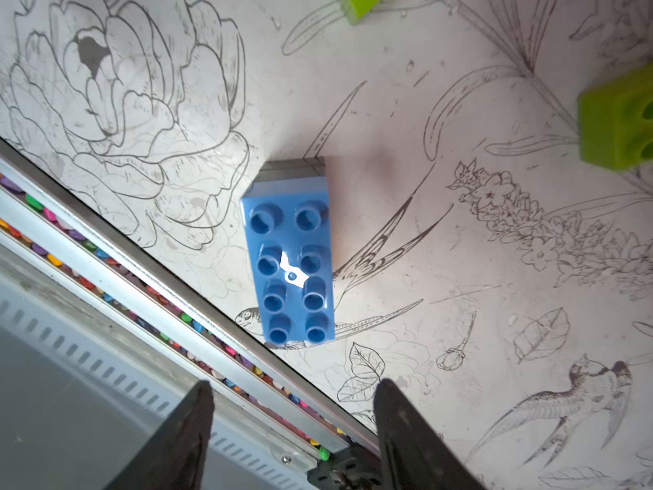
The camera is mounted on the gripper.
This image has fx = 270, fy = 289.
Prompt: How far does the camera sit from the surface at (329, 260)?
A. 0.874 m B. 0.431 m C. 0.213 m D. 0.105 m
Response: D.

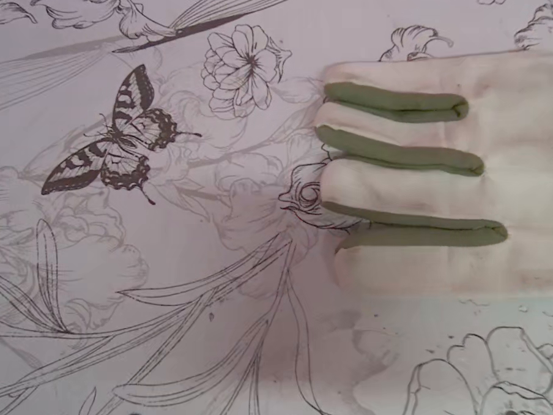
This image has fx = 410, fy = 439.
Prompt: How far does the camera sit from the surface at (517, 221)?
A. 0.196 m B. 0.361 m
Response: A.

